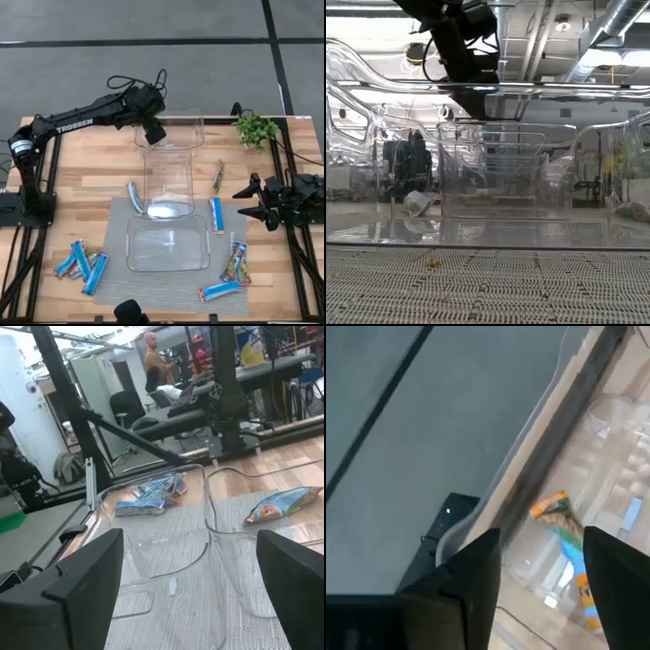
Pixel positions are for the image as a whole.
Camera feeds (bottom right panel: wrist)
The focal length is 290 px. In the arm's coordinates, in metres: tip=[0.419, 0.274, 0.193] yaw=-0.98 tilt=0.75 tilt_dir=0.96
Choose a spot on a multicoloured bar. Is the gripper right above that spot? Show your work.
Multicoloured bar: at (560, 526)
Going straight down, the gripper lands at: (593, 573)
Gap right in the image ≈ -0.023 m
Gap up in the image ≈ 0.041 m
Image right, in the arm's axes = (cos(yaw), sin(yaw)) = (cos(-0.98), sin(-0.98)) = (0.557, -0.830)
Image up, in the arm's axes = (-sin(yaw), cos(yaw)) = (0.830, 0.557)
Move = gap right * image right + gap up * image up = -0.023 * (0.557, -0.830) + 0.041 * (0.830, 0.557) = (0.021, 0.042) m
Target = tip + move = (0.419, 0.274) + (0.021, 0.042) = (0.440, 0.316) m
Length of the move = sqrt(0.021^2 + 0.042^2) = 0.047 m
Lined up (within 0.02 m)? 0.047 >= 0.02, so no
